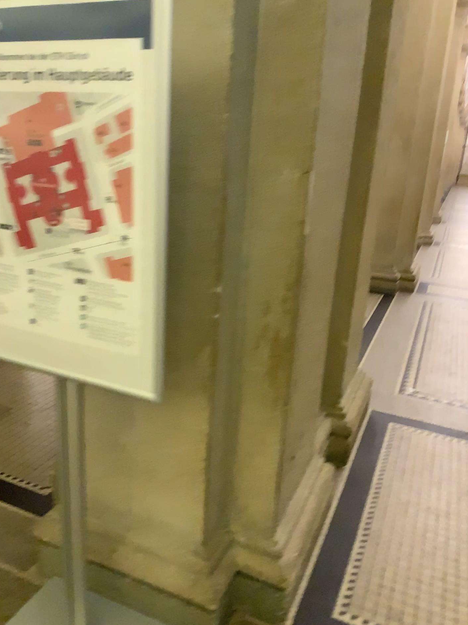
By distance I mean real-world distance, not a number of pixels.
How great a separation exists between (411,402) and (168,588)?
7.45ft

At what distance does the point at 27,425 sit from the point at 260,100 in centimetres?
221

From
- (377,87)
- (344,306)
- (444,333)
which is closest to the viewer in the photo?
(377,87)

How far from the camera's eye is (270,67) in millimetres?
1407

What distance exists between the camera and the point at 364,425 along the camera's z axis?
313 centimetres

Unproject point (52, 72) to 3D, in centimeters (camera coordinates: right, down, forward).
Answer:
(-39, -51, 111)

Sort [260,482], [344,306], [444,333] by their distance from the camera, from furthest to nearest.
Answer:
[444,333]
[344,306]
[260,482]

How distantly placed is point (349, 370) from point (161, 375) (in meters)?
1.61

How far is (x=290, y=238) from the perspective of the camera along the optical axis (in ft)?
4.98

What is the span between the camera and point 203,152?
1.36 m

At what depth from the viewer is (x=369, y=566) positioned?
6.74ft

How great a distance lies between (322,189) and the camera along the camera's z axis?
1606mm

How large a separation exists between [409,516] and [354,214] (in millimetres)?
1390

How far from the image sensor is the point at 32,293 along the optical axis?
51.1 inches

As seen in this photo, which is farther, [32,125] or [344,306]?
[344,306]

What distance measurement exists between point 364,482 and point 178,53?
2092 mm

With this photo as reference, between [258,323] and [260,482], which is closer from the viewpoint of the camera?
[258,323]

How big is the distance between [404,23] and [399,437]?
2.18 m

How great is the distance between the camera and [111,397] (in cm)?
170

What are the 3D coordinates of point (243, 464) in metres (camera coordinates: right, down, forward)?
(0.03, 0.51, 1.78)

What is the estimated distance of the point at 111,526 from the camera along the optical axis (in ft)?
5.95

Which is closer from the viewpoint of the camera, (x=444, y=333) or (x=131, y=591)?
(x=131, y=591)

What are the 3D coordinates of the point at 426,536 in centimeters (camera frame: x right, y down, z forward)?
(81, 94, 223)
